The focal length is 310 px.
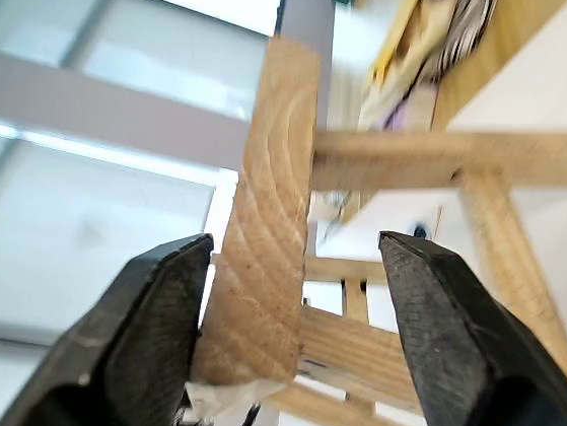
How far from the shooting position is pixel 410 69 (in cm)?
45.6

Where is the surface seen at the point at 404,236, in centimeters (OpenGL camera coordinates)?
(3.6, -0.7, -9.0)

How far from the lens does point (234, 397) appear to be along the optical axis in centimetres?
7.6

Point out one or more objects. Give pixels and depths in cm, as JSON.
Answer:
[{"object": "wooden stool leg", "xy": [264, 211], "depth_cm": 9.8}]

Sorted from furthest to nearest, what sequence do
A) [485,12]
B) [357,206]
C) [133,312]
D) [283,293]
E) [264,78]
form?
[357,206] > [485,12] > [264,78] > [283,293] > [133,312]

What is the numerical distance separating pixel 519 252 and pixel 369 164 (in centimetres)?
6.8

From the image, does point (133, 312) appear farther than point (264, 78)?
No

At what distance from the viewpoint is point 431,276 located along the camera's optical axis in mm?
66

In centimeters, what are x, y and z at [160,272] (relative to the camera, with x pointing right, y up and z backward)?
(-2.7, -1.3, -6.7)

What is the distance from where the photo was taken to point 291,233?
94 millimetres

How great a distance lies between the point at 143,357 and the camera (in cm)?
6.0

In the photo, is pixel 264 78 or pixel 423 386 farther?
pixel 264 78

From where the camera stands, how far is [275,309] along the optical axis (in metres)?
0.081

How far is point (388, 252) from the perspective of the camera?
91 mm

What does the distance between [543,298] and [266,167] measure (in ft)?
0.372

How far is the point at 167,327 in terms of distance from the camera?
0.067m

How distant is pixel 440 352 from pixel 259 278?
4.7cm

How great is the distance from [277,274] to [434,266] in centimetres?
4.1
